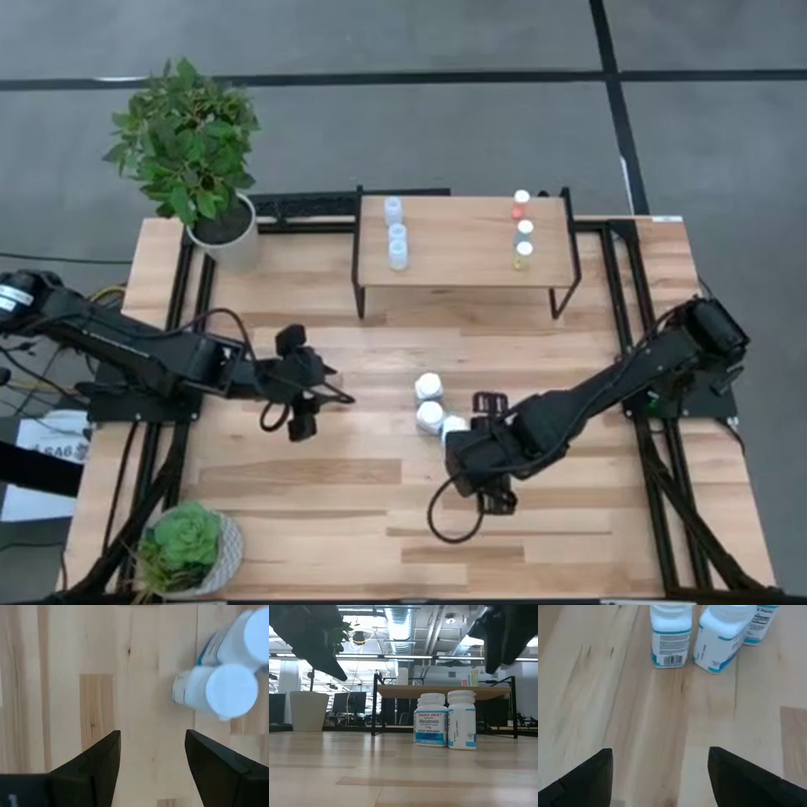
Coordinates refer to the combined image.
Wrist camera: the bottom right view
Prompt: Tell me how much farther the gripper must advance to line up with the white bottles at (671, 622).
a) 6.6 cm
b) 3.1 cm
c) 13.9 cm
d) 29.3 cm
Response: c

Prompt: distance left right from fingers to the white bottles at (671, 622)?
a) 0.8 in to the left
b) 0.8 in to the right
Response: b

